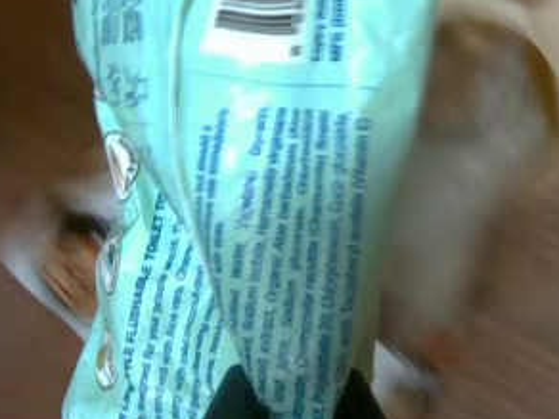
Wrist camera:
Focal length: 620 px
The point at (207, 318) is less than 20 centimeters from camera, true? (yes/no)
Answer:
Yes.
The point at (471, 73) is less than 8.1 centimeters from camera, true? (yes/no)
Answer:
No.
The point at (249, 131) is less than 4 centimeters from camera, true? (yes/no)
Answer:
No.
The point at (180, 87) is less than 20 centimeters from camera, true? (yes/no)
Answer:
Yes.
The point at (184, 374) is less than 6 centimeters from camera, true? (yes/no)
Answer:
No.
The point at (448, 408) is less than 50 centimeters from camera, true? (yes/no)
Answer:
Yes.
